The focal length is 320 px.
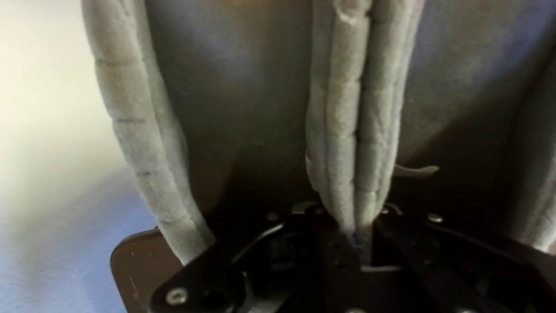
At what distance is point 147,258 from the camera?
0.307 meters

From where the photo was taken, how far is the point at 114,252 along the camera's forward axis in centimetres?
30.7

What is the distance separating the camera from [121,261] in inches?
12.15

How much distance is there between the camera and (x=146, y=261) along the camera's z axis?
1.011 feet

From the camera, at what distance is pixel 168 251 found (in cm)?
30.5
